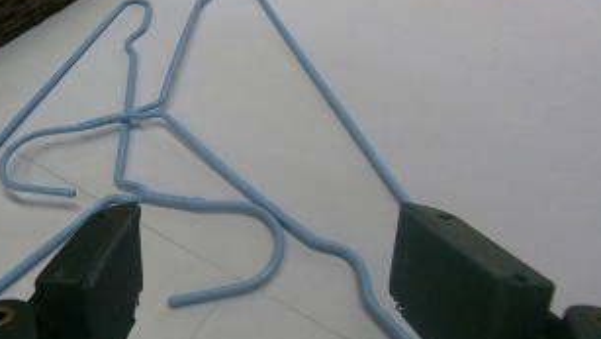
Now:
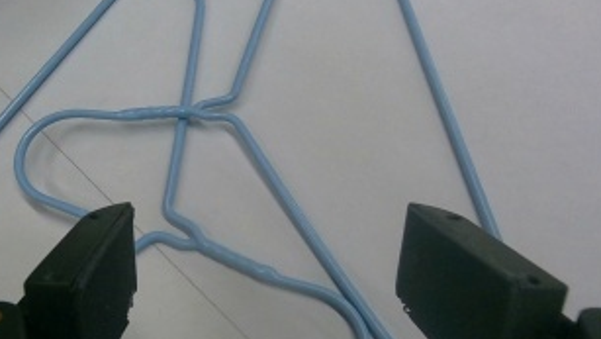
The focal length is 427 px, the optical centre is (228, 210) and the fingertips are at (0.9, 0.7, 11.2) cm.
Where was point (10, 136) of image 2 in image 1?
out of view
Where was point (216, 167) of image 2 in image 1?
[154, 149]
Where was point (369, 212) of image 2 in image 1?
[271, 152]
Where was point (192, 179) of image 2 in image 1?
[136, 159]
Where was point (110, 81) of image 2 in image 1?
[69, 112]
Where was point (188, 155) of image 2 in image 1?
[132, 146]
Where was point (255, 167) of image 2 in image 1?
[183, 142]
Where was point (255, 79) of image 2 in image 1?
[178, 90]
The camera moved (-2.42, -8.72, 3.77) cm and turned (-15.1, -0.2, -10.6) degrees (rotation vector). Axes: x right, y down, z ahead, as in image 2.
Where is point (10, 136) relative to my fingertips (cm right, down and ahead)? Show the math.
Same point in image 1: out of view, so can't triangulate
Depth by eye ≈ 20.7 cm
Right of the camera = (x − centre x) × depth ÷ focal length = (10 − 228) × 20.7 ÷ 427 = -10.6 cm
Down from the camera = (y − centre y) × depth ÷ focal length = (136 − 210) × 20.7 ÷ 427 = -3.6 cm
Offset = (right, down, depth) − fingertips = (-10.6, -3.6, 20.7) − (0.9, 0.7, 11.2) = (-11.5, -4.3, 9.5) cm
If I closed now, would that point be between the fingertips? no
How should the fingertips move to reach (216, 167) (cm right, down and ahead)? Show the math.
Same point in image 1: (154, 149)
Lens distortion: small
With the camera's turn undone = (154, 149) rotated by (15.1, 0.2, 10.6) degrees = (174, 13)
Disparity in y = 13 − 167 = -154 px
Pixels from centre = 13 − 210 = -197 px
Depth = (focal length × move down − pixels from centre × move ahead) ÷ disparity = (427 × (-8.72) − (-197) × 3.77) ÷ (-154) = (-3723.44 − (-742.69)) ÷ (-154) = -2980.75 ÷ (-154) = 19.4 cm
Right of the camera = (x − centre x) × depth ÷ focal length = (216 − 228) × 19.4 ÷ 427 = -0.5 cm
Down from the camera = (y − centre y) × depth ÷ focal length = (167 − 210) × 19.4 ÷ 427 = -2.0 cm
Offset = (right, down, depth) − fingertips = (-0.5, -2.0, 19.4) − (0.9, 0.7, 11.2) = (-1.4, -2.7, 8.2) cm
If I closed now, would that point be between the fingertips? no
